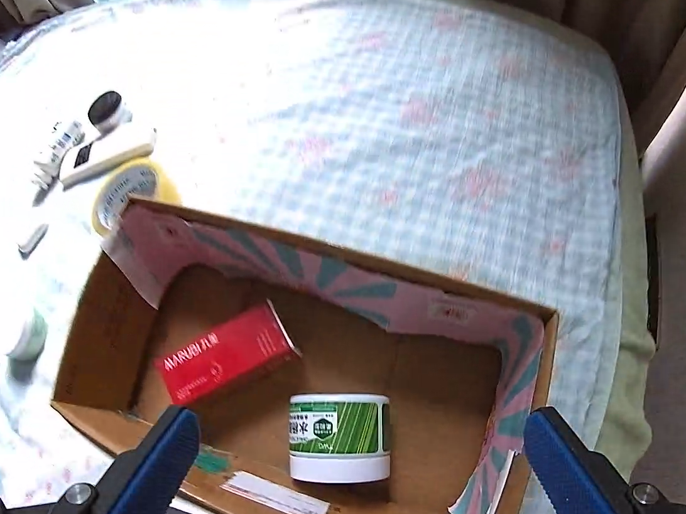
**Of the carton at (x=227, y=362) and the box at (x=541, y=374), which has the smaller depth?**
the box

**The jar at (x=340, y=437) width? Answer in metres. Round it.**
0.07 m

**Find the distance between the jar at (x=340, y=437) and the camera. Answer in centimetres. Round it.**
22 cm

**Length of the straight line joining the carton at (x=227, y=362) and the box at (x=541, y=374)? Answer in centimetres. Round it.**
21 cm

